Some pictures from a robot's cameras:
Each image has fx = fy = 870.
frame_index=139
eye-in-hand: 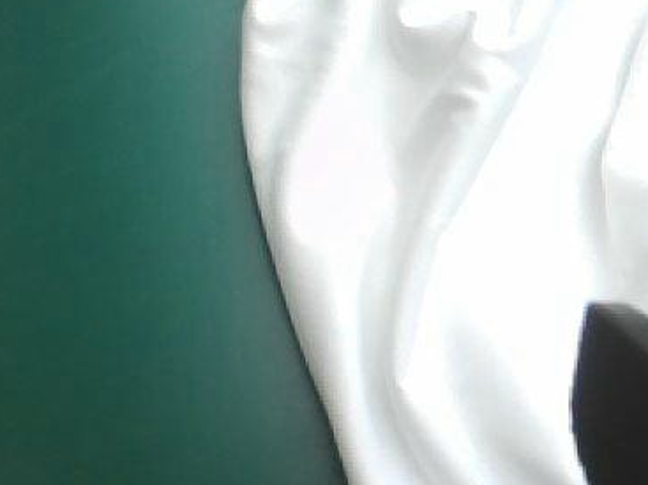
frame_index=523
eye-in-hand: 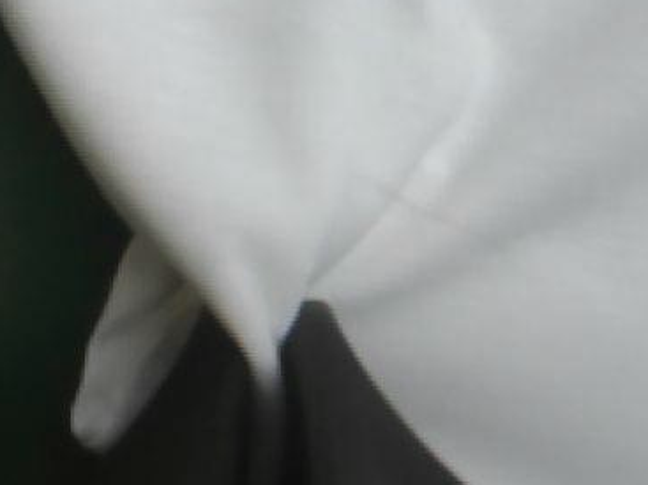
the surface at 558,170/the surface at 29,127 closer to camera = the surface at 29,127
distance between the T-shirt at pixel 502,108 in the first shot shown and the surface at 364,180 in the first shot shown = 6.2cm
